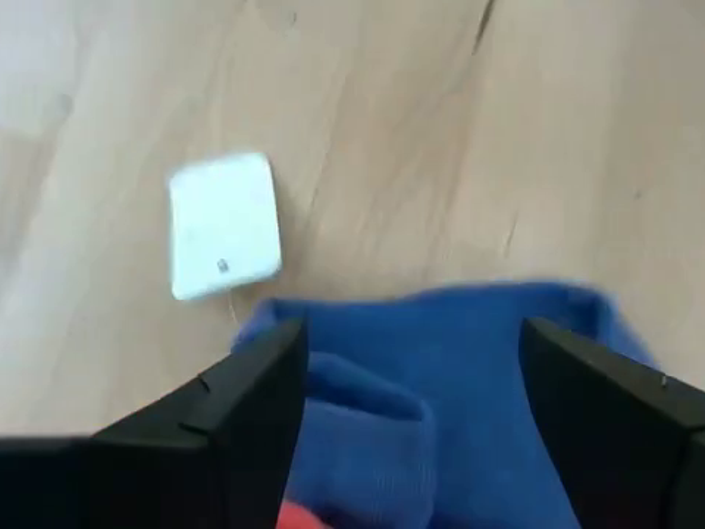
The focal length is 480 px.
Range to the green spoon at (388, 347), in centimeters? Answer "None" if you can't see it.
None
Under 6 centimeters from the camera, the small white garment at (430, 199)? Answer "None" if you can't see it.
None
